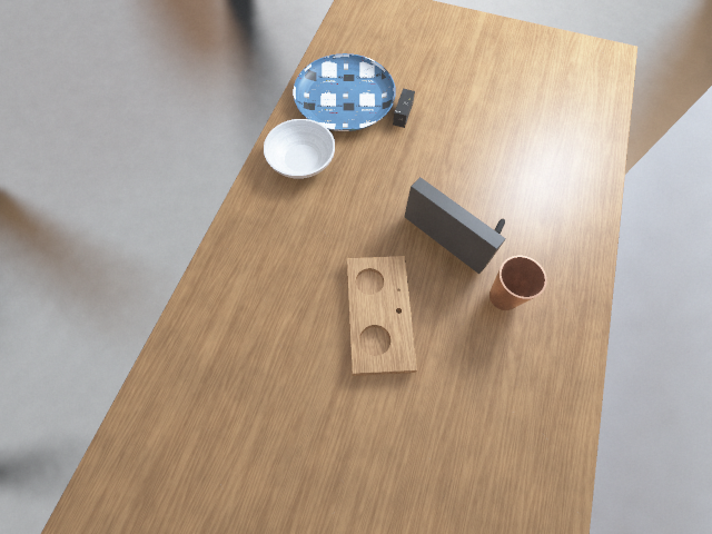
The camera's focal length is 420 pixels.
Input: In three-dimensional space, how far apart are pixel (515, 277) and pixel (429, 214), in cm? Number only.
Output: 17.9
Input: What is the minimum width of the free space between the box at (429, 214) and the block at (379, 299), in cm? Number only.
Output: 7.0
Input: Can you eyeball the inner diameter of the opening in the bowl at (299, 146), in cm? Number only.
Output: 13.0
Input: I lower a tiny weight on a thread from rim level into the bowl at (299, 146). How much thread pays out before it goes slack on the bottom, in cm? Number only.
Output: 3.5
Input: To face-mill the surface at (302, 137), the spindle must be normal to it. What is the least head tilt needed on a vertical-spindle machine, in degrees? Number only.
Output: 33
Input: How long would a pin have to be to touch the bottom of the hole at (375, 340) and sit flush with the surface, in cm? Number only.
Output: 1.5
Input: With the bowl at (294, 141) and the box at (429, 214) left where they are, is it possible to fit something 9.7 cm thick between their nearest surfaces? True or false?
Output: true
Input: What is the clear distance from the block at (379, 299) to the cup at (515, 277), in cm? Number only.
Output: 13.8
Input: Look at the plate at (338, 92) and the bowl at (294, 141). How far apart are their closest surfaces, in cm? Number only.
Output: 0.9
